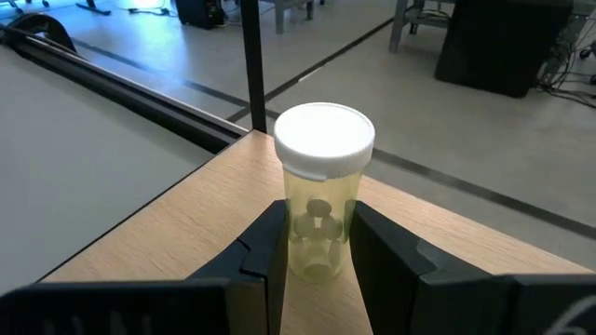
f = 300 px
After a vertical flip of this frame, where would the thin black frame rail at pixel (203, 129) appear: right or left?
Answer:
left
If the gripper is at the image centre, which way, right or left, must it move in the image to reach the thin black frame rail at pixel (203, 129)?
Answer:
left
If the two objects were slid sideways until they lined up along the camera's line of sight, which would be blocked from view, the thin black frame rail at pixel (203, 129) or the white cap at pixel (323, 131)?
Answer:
the thin black frame rail
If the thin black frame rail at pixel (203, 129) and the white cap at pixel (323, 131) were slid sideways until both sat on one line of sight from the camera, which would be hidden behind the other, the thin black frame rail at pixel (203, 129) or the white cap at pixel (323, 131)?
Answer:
the thin black frame rail
